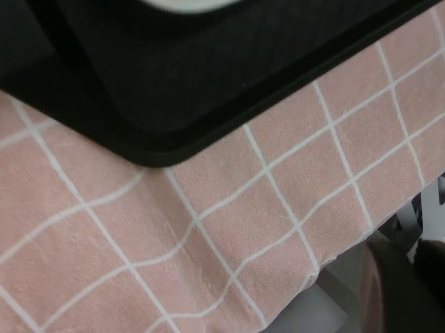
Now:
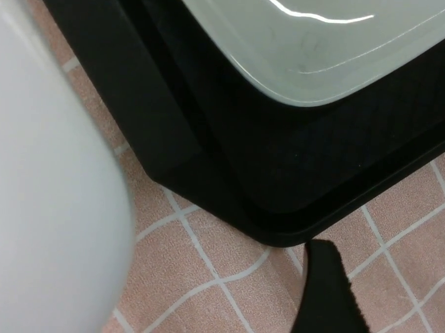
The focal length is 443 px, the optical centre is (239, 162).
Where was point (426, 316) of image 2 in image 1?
[305, 235]
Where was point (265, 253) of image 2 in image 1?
[138, 174]
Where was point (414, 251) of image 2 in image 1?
[296, 173]
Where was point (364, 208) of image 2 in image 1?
[247, 129]
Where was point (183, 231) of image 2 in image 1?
[38, 150]
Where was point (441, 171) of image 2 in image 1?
[324, 94]
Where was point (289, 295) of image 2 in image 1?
[165, 217]
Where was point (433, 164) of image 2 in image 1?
[316, 86]
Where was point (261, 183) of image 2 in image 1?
[134, 98]
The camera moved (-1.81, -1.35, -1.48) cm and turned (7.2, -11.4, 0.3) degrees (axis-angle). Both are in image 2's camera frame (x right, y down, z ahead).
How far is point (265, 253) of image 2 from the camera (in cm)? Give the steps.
Match in image 1: (138, 174)
Lens distortion: small
Corrected for the turn = (138, 174) rotated by (-7.2, 11.4, -0.3) degrees = (228, 230)
Parallax in x = 228 − 265 = -37 px
Pixels from centre = 228 − 239 = -11 px
Depth = (focal length × move right − pixels from centre × move ahead) ÷ parallax = (443 × (-1.81) − (-11) × (-1.48)) ÷ (-37) = (-801.83 − 16.28) ÷ (-37) = -818.11 ÷ (-37) = 22.1 cm
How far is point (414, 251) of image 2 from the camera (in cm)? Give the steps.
Match in image 1: (296, 173)
Lens distortion: small
Corrected for the turn = (296, 173) rotated by (-7.2, 11.4, -0.3) degrees = (391, 231)
Parallax in x = 391 − 414 = -23 px
Pixels from centre = 391 − 239 = 152 px
Depth = (focal length × move right − pixels from centre × move ahead) ÷ parallax = (443 × (-1.81) − 152 × (-1.48)) ÷ (-23) = (-801.83 − (-224.96)) ÷ (-23) = -576.87 ÷ (-23) = 25.1 cm
